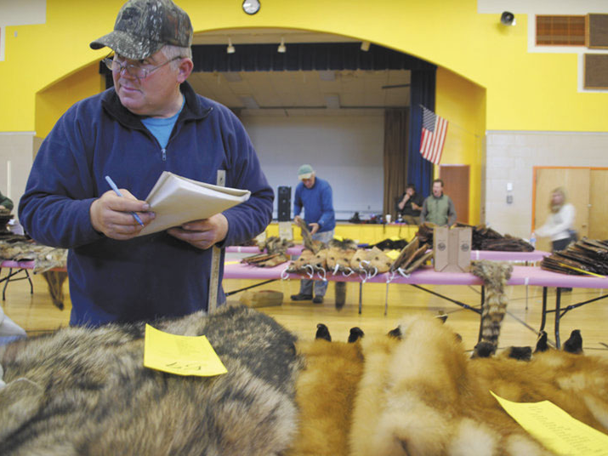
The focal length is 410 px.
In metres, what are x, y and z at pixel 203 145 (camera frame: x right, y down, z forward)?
(-0.28, -0.23, 1.17)

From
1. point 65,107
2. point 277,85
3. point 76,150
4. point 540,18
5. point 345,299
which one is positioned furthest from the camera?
point 277,85

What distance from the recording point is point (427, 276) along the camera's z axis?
10.3ft

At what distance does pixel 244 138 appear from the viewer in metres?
1.27

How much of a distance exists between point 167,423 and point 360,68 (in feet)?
31.6

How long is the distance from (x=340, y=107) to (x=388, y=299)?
11.0 meters

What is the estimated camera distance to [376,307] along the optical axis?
493 centimetres

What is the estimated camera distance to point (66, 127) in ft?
3.48

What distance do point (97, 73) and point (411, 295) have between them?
29.4 feet

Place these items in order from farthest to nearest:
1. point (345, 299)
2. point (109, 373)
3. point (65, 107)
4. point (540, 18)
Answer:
1. point (65, 107)
2. point (540, 18)
3. point (345, 299)
4. point (109, 373)

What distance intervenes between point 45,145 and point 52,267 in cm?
308

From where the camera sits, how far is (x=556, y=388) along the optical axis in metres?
0.77

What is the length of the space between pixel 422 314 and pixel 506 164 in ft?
25.7

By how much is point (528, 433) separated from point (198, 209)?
737 millimetres

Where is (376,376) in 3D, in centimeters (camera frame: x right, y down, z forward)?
(13, 26, 71)

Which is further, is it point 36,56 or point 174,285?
point 36,56

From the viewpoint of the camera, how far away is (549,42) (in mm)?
7616

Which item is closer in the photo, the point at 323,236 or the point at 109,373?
the point at 109,373

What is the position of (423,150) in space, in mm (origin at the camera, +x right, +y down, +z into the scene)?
(2462, -1606, 8361)

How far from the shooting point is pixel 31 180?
1.03m

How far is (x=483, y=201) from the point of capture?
7981 millimetres

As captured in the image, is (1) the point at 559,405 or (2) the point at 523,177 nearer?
(1) the point at 559,405

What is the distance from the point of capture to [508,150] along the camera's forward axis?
775 cm
